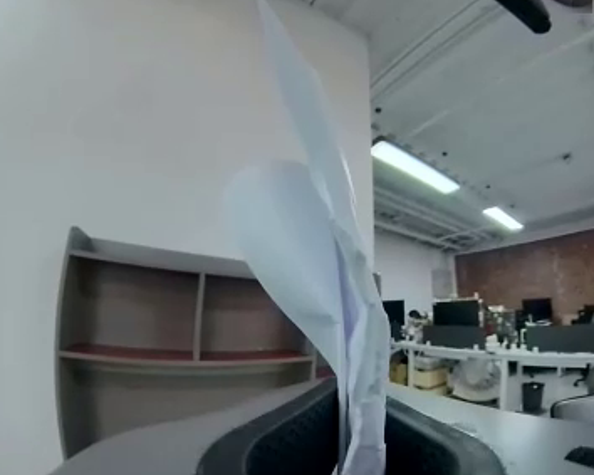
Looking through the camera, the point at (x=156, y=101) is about 0.75 meters away.
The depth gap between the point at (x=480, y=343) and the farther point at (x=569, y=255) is 1.07 meters.
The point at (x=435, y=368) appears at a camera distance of 2.77 meters.
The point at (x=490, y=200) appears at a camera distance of 3.41 meters.
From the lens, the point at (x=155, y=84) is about 0.75 meters away.
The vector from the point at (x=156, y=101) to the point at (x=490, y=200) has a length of 4.48 meters.
